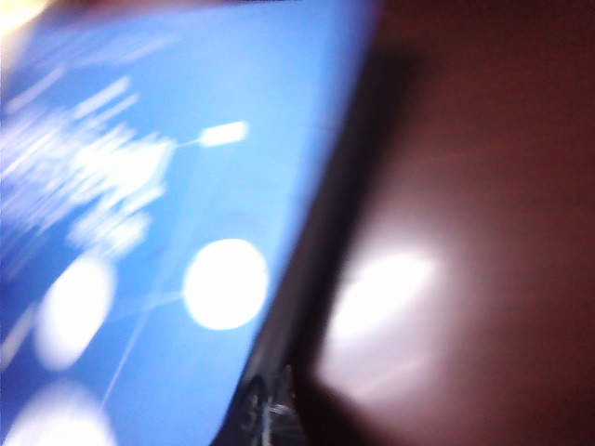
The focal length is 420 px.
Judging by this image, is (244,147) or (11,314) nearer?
(244,147)

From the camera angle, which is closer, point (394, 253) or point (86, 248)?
point (394, 253)

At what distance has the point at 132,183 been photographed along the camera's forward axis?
126 mm

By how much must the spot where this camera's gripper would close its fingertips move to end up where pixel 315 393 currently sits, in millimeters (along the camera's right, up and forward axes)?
(12, -6, 10)

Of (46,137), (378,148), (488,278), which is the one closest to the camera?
(488,278)

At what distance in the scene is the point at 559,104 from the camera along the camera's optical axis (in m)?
0.097

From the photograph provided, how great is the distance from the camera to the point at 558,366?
0.276 ft

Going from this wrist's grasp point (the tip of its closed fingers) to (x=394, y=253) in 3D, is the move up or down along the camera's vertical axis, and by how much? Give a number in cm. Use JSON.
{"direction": "up", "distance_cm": 2.9}

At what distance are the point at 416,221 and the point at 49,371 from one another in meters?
0.109

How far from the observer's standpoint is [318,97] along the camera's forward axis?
0.106 meters

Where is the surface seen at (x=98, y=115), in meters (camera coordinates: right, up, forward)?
(-0.068, 0.035, 0.142)

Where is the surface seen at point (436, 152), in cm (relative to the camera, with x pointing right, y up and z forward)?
(3.4, 1.7, 10.8)

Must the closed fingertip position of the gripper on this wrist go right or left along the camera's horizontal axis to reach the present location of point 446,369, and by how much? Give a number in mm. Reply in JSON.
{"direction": "right", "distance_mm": 41}

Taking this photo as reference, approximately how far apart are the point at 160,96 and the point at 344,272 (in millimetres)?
79

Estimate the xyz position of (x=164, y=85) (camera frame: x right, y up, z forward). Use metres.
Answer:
(-0.043, 0.042, 0.132)

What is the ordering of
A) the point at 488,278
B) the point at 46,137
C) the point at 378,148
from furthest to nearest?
1. the point at 46,137
2. the point at 378,148
3. the point at 488,278

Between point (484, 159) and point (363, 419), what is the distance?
0.068 metres

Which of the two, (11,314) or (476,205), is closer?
(476,205)

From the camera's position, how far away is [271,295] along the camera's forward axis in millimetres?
95

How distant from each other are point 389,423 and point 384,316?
0.93 inches

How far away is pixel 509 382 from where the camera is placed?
88 mm

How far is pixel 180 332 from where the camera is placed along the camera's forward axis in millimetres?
101

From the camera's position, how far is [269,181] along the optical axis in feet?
0.338

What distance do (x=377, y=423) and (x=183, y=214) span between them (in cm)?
7.0

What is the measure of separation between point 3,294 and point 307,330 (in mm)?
104

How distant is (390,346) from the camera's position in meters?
0.100

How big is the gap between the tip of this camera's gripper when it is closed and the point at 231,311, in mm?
18
